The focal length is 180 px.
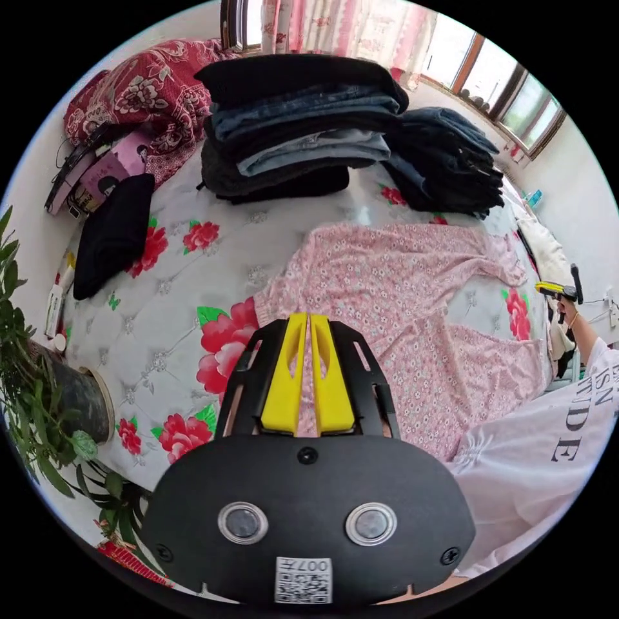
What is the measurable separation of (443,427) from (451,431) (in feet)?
0.10

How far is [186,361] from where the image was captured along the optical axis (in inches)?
10.36

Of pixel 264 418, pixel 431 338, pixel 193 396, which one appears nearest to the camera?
pixel 264 418

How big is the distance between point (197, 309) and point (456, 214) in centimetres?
75.7

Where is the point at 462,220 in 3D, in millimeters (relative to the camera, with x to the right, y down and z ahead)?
(494, -305, 417)

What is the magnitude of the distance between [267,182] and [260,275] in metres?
0.18

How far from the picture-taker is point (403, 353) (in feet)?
0.98

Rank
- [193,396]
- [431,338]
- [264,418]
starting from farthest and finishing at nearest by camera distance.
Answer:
[431,338], [193,396], [264,418]

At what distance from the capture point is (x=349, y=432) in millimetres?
61

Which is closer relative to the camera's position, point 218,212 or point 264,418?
point 264,418

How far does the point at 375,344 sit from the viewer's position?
0.972ft

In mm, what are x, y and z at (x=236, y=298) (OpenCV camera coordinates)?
(-129, -27, 296)

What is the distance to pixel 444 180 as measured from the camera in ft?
1.00

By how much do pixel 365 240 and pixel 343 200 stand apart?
5.06 inches

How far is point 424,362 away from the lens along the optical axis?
29.9 centimetres

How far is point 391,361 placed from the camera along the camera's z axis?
29.4cm

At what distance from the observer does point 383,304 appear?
0.32 meters

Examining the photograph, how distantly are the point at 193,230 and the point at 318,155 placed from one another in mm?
297

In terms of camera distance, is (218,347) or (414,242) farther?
(414,242)

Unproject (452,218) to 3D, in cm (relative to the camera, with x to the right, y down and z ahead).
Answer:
(43.7, -29.6, 41.1)

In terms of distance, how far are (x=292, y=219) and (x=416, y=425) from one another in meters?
0.48

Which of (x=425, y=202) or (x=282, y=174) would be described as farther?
(x=425, y=202)

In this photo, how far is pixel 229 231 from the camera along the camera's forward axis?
0.33 meters
